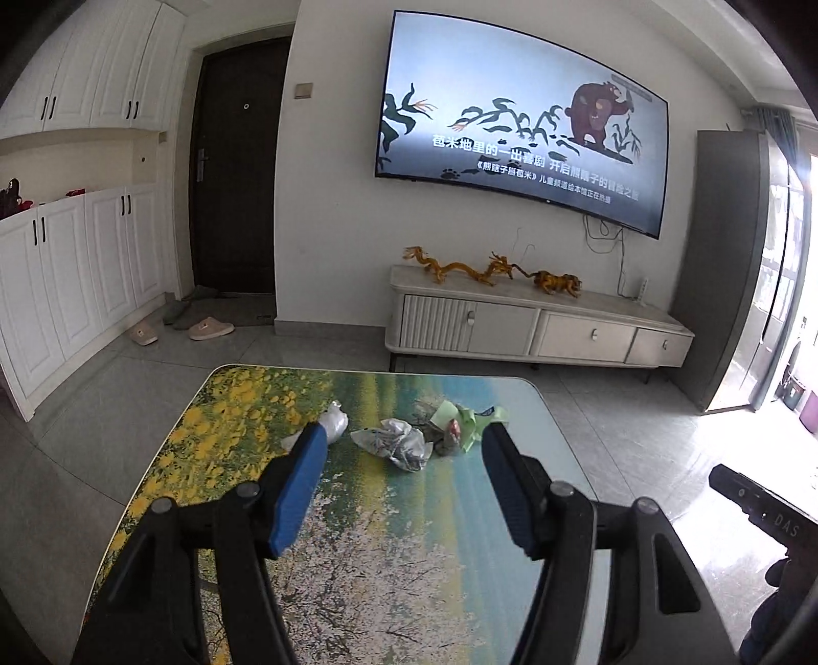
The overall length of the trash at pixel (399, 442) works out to 0.08 meters.
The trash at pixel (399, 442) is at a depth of 0.35 meters.
